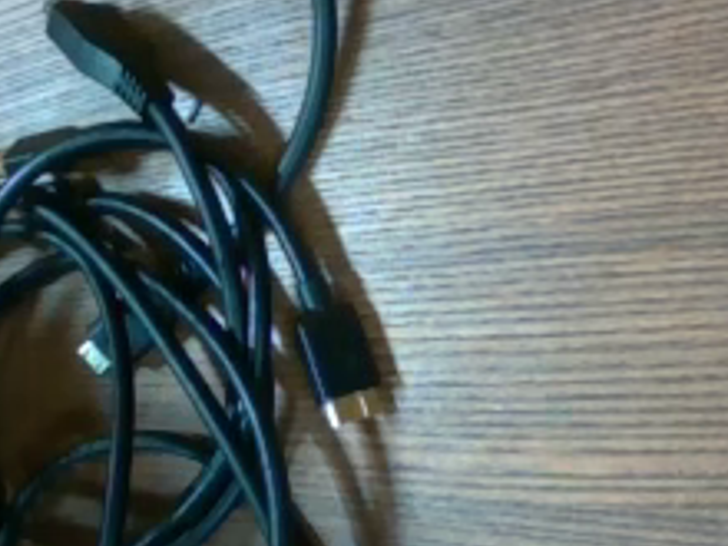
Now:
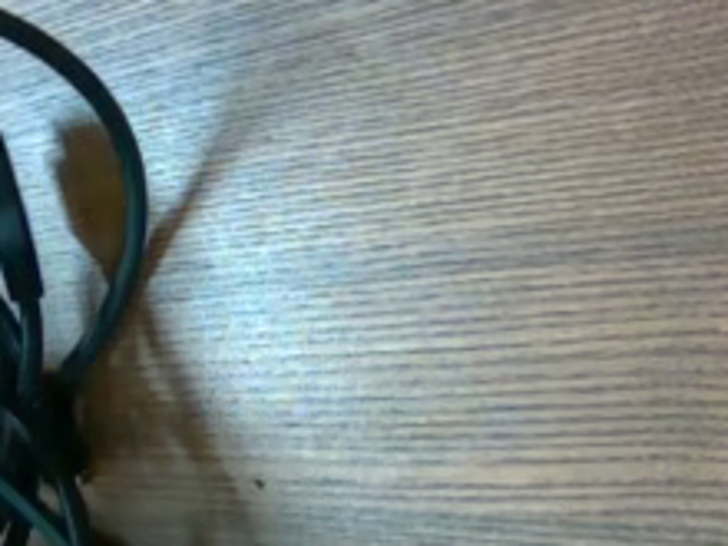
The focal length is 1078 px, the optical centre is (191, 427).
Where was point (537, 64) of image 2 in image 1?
[631, 44]
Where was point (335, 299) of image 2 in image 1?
[414, 282]
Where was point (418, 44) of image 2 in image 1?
[506, 23]
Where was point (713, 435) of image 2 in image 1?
out of view
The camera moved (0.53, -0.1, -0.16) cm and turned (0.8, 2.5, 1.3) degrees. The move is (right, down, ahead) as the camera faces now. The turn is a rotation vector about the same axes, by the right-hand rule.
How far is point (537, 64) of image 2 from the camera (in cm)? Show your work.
Match in image 1: (631, 44)
Lens distortion: small
With the camera's turn undone = (631, 44) rotated by (-0.8, -2.5, -1.3) degrees = (567, 58)
Shift in x = 567 − 537 = 30 px
Pixels from centre = 567 − 191 = 376 px
Depth = (focal length × move right − pixels from centre × move ahead) / shift = (1078 × 0.53 − 376 × (-0.16)) / 30 = (571.34 − (-60.16)) / 30 = 631.5 / 30 = 21.1 cm
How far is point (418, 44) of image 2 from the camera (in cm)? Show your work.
Match in image 1: (506, 23)
Lens distortion: small
With the camera's turn undone = (506, 23) rotated by (-0.8, -2.5, -1.3) degrees = (445, 38)
Shift in x = 445 − 418 = 27 px
Pixels from centre = 445 − 191 = 254 px
Depth = (focal length × move right − pixels from centre × move ahead) / shift = (1078 × 0.53 − 254 × (-0.16)) / 27 = (571.34 − (-40.64)) / 27 = 611.98 / 27 = 22.7 cm
